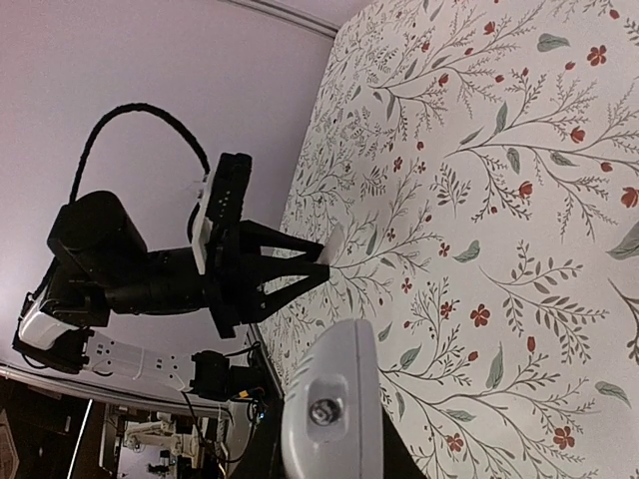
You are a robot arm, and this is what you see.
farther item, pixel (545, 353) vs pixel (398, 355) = pixel (398, 355)
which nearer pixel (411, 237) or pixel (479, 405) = pixel (479, 405)
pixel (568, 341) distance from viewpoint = 152 millimeters
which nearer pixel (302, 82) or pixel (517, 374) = pixel (517, 374)
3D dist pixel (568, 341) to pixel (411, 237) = 181 millimeters
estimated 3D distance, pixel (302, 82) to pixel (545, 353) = 738 millimeters
